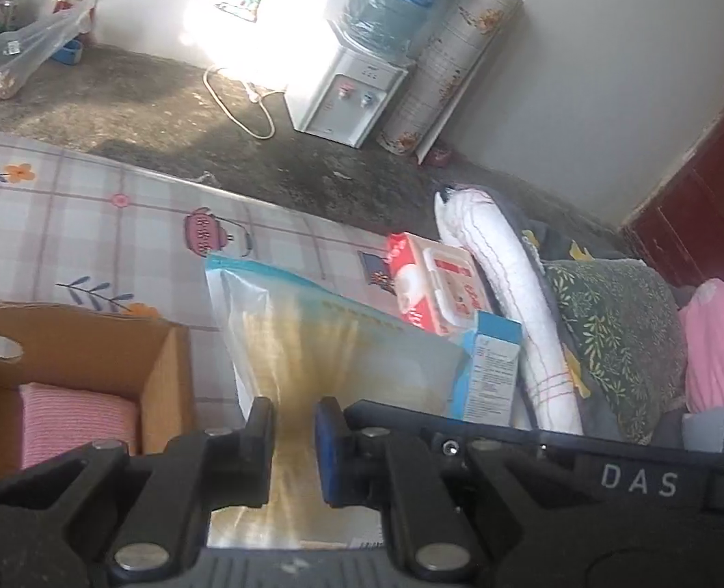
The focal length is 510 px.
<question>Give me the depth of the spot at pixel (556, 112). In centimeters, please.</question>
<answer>214.4 centimeters.</answer>
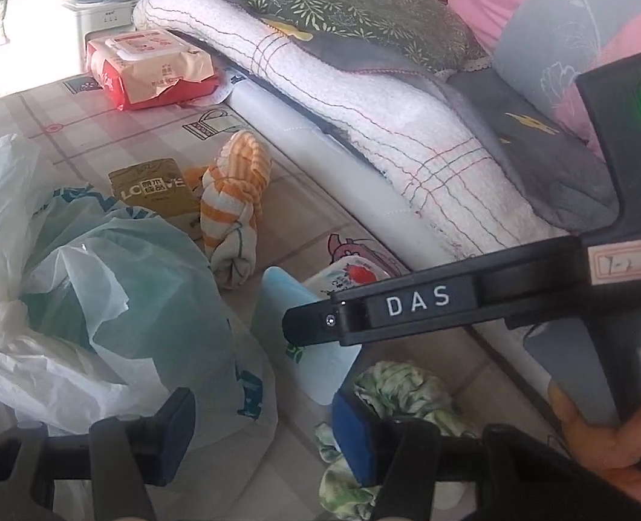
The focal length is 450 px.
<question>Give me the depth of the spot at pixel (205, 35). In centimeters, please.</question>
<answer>48.3 centimeters.</answer>
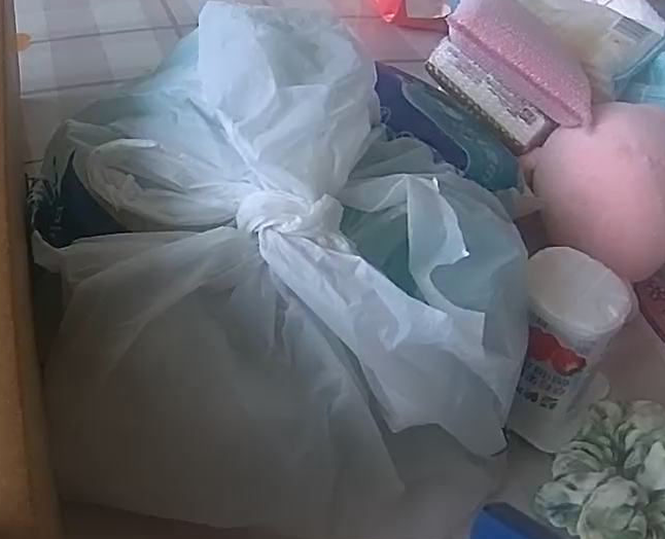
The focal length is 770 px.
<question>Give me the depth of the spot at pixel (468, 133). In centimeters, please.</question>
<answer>39.7 centimeters.</answer>
